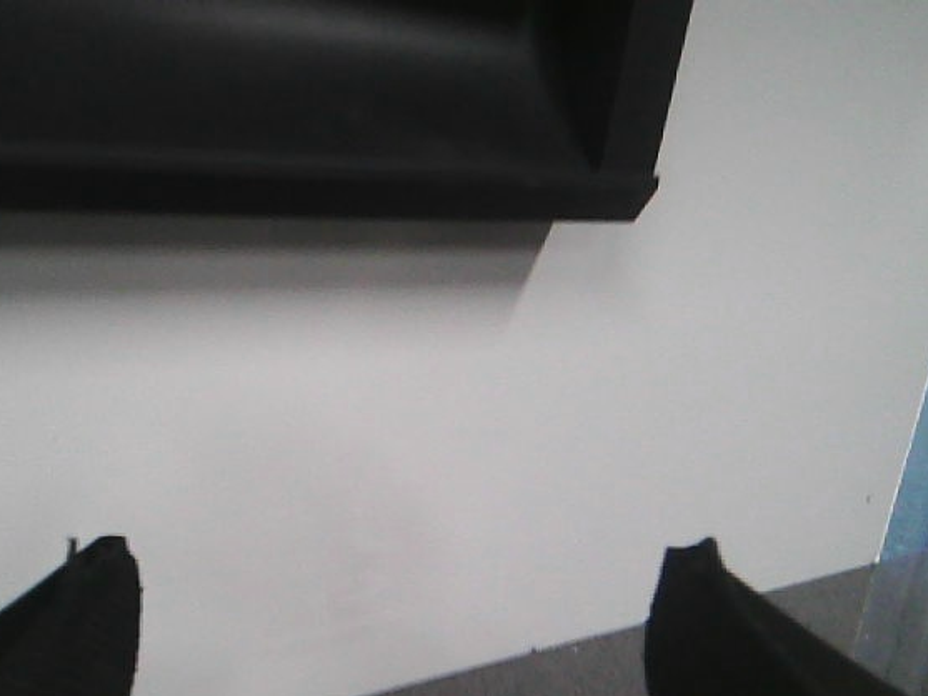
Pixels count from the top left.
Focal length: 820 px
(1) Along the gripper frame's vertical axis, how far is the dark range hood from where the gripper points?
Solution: Offset is 2.0 inches up.
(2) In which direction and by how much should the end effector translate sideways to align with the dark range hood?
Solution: I'd say 0.5 inches to the right.
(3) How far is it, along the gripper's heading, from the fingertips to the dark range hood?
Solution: Approximately 11.2 inches.
